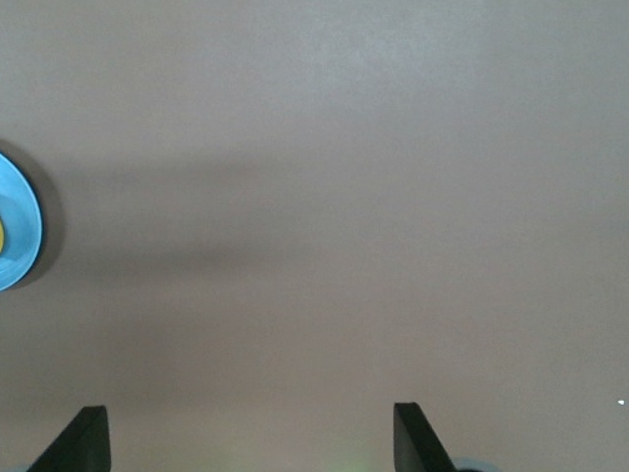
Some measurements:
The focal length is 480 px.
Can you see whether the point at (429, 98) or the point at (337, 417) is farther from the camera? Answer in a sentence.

The point at (337, 417) is further away.

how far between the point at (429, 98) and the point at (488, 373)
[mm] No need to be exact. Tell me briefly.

Roughly 376 millimeters.

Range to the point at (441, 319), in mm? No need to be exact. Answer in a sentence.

It's about 642 millimeters away.

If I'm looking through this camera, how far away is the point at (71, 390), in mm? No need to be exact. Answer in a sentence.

It's about 642 millimeters away.

